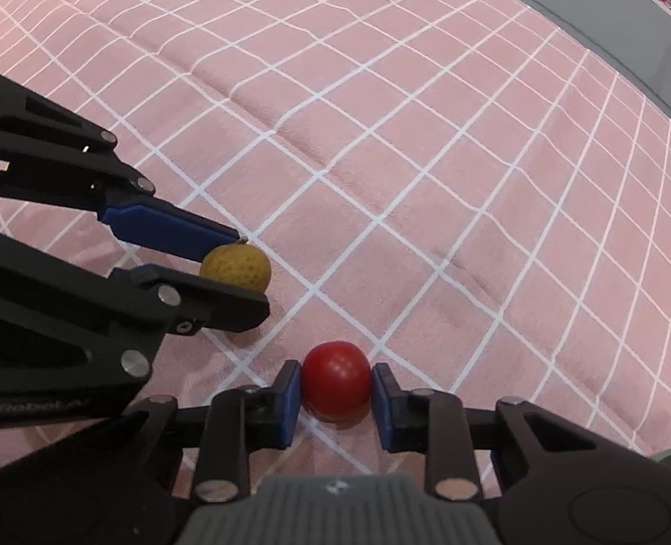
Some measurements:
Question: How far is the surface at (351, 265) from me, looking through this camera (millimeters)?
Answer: ~190 millimeters.

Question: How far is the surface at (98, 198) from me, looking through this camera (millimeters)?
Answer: ~122 millimeters.

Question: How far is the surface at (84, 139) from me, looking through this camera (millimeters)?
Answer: ~120 millimeters.

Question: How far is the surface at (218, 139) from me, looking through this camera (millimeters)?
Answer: ~208 millimeters.

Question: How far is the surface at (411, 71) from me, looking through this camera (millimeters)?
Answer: ~250 millimeters.

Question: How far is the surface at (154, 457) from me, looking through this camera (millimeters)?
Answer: ~70 millimeters.

